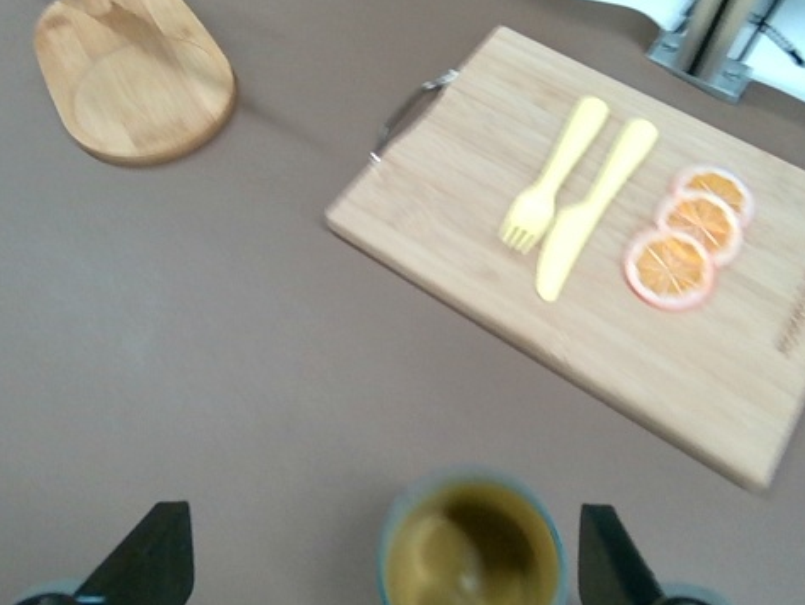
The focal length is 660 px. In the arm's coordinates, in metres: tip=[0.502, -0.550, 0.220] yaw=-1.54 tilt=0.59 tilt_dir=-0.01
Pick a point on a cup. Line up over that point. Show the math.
Cup: at (472, 553)
Spot straight below the gripper: (398, 590)
Offset right in the picture: about 0.035 m
Offset up in the picture: about 0.017 m
Picture right, in the arm's axes = (cos(yaw), sin(yaw)) = (cos(-1.54), sin(-1.54)) = (0.031, -1.000)
Picture up, in the arm's axes = (-sin(yaw), cos(yaw)) = (1.000, 0.031)
Move = offset right * picture right + offset up * picture up = 0.035 * (0.031, -1.000) + 0.017 * (1.000, 0.031) = (0.018, -0.034) m
New position = tip + move = (0.502, -0.550) + (0.018, -0.034) = (0.520, -0.584) m
Distance to move = sqrt(0.018^2 + (-0.034)^2) = 0.038 m
Lined up to begin with (within 0.02 m)? 0.038 >= 0.02, so no
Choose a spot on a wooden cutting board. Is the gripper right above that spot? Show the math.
Wooden cutting board: at (717, 378)
Spot straight below the gripper: (398, 590)
Offset right in the picture: about 0.198 m
Offset up in the picture: about 0.124 m
Picture right, in the arm's axes = (cos(yaw), sin(yaw)) = (cos(-1.54), sin(-1.54)) = (0.031, -1.000)
Picture up, in the arm's axes = (-sin(yaw), cos(yaw)) = (1.000, 0.031)
Move = offset right * picture right + offset up * picture up = 0.198 * (0.031, -1.000) + 0.124 * (1.000, 0.031) = (0.130, -0.194) m
New position = tip + move = (0.502, -0.550) + (0.130, -0.194) = (0.632, -0.744) m
Distance to move = sqrt(0.130^2 + (-0.194)^2) = 0.234 m
Lined up (within 0.02 m)? 0.234 >= 0.02, so no
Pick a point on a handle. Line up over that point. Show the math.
Handle: at (585, 123)
Spot straight below the gripper: (398, 590)
Offset right in the picture: about 0.138 m
Offset up in the picture: about 0.325 m
Picture right, in the arm's axes = (cos(yaw), sin(yaw)) = (cos(-1.54), sin(-1.54)) = (0.031, -1.000)
Picture up, in the arm's axes = (-sin(yaw), cos(yaw)) = (1.000, 0.031)
Move = offset right * picture right + offset up * picture up = 0.138 * (0.031, -1.000) + 0.325 * (1.000, 0.031) = (0.329, -0.128) m
New position = tip + move = (0.502, -0.550) + (0.329, -0.128) = (0.831, -0.678) m
Distance to move = sqrt(0.329^2 + (-0.128)^2) = 0.353 m
Lined up to begin with (within 0.02 m)? 0.353 >= 0.02, so no
